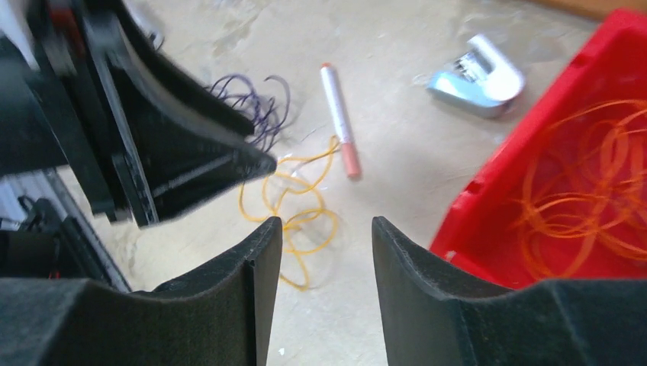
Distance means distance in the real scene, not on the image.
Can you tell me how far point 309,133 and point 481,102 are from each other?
16.0 cm

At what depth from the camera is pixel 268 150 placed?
35.2 cm

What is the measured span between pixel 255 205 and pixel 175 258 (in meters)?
0.120

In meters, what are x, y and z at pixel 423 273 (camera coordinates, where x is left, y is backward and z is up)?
(-0.023, -0.082, -0.021)

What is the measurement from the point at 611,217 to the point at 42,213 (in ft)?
2.171

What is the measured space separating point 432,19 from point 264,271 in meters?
0.295

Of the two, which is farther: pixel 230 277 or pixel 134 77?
pixel 134 77

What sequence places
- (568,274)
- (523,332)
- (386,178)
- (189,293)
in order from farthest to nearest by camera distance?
(386,178), (568,274), (189,293), (523,332)

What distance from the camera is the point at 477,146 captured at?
26.7 centimetres

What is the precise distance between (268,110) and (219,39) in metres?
0.142

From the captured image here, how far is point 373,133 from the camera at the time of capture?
0.307 m

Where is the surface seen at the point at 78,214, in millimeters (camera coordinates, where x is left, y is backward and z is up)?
(358, -467, -37)

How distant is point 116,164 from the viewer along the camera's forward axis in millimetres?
148

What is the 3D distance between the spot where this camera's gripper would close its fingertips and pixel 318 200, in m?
0.166

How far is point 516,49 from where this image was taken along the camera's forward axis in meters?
0.270

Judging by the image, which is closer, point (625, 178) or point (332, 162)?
point (625, 178)

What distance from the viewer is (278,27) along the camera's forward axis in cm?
38.3

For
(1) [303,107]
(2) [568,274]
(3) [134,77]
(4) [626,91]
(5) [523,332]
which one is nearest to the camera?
(5) [523,332]

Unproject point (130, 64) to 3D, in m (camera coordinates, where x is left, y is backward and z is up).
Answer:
(0.075, -0.124, 0.047)

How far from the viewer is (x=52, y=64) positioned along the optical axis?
11.8 cm

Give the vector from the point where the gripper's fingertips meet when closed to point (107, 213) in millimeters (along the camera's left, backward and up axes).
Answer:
(107, -12, 3)

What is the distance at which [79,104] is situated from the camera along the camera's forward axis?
5.20 inches

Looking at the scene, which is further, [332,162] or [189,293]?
[332,162]

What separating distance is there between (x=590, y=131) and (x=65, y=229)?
608 millimetres

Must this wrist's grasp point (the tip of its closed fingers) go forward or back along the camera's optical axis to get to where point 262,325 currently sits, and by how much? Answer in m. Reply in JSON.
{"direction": "back", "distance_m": 0.045}

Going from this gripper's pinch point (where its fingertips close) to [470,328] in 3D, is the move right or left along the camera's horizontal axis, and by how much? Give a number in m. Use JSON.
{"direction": "right", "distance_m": 0.023}

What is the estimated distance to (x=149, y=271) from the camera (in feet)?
1.271
